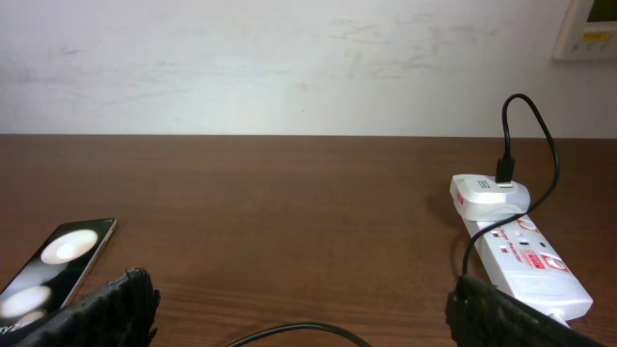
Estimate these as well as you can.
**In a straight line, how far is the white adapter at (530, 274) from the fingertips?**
27.4 centimeters

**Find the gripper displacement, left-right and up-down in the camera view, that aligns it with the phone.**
Left: 26.5 centimeters and down: 16.4 centimeters

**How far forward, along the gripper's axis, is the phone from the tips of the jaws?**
15.4 centimeters

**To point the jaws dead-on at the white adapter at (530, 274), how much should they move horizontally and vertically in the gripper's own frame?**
Right: 19.8 centimeters and down: 12.5 centimeters

